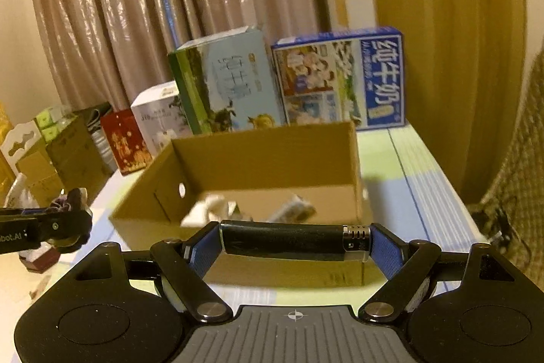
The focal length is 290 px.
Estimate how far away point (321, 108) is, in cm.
63.2
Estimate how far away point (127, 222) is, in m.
0.318
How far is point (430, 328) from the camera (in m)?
0.047
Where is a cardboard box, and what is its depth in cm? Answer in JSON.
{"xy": [347, 74], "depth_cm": 58.3}
